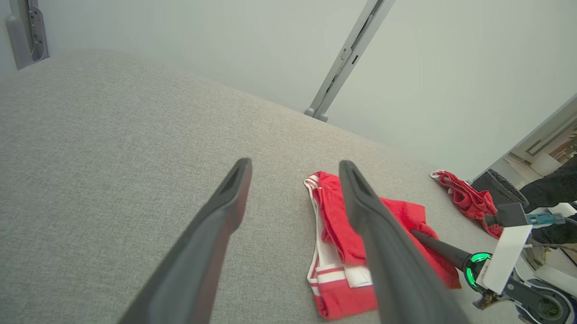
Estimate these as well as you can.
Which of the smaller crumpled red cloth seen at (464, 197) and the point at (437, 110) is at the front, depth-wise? The smaller crumpled red cloth seen at (464, 197), it seems.
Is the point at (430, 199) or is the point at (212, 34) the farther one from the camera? The point at (212, 34), by depth.
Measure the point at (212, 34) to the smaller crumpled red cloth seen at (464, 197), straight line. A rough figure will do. I get 87 cm.
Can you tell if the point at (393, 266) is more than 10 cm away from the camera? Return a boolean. False
